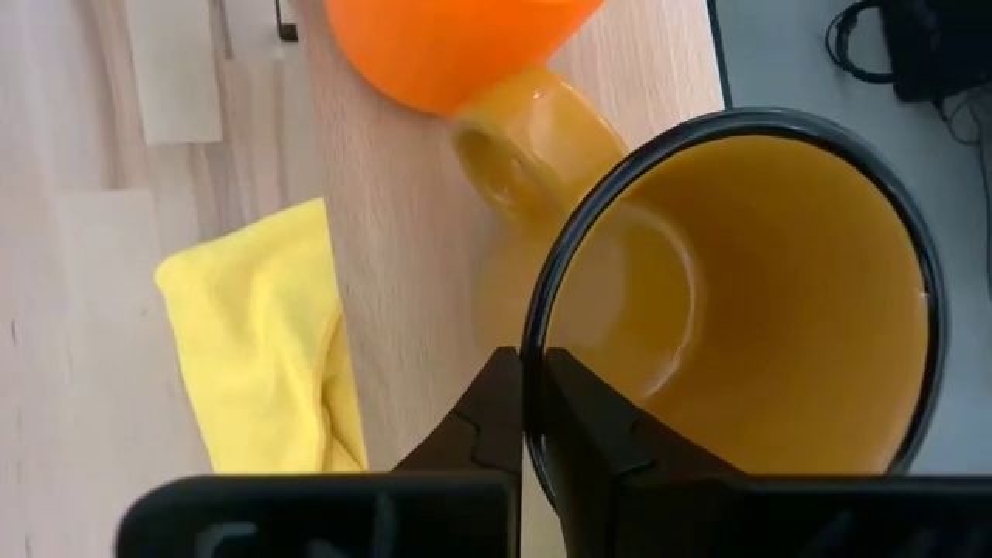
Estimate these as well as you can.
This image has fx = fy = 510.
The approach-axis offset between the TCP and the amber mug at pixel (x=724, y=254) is 0.04 m.
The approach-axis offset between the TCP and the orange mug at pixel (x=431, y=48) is 0.07 m.
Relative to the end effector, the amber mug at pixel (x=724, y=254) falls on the right.
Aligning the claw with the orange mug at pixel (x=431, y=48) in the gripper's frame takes 0.03 m left and 0.07 m up.
